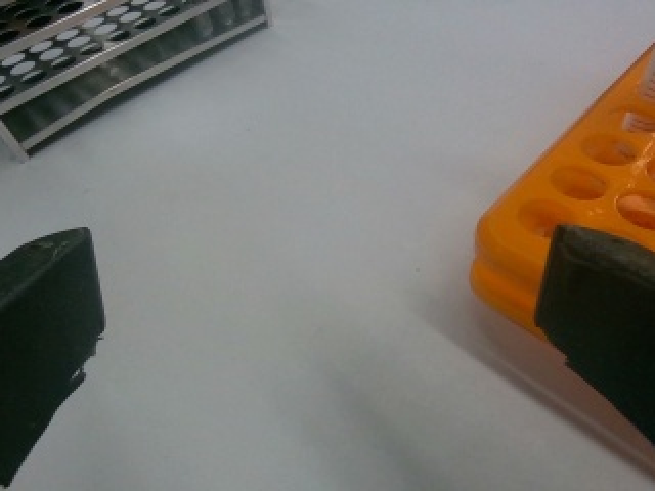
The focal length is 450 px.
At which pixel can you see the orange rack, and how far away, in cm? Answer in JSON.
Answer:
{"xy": [641, 195], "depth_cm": 16.1}

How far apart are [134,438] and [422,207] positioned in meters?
0.170

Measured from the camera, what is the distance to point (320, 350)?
187 mm

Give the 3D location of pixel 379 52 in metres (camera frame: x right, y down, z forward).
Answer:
(0.039, -0.147, 0.343)

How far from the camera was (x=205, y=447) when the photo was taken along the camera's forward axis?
0.164 m

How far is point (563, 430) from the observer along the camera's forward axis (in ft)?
0.520

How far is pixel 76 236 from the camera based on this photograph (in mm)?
77

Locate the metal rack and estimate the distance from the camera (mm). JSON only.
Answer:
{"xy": [86, 62], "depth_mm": 303}

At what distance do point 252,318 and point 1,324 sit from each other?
0.145 m

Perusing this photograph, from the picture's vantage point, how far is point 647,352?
0.073 metres

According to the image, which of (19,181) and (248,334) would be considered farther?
(19,181)

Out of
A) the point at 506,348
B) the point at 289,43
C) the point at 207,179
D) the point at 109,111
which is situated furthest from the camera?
the point at 289,43

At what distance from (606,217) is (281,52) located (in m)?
0.288

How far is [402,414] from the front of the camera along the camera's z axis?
167 millimetres

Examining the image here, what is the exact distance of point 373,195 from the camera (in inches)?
9.55

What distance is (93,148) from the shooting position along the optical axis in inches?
12.03

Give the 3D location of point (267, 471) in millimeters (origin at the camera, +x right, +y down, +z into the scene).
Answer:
(-22, 81, 157)

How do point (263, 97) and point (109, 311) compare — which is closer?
point (109, 311)

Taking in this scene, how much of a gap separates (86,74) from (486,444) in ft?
1.123
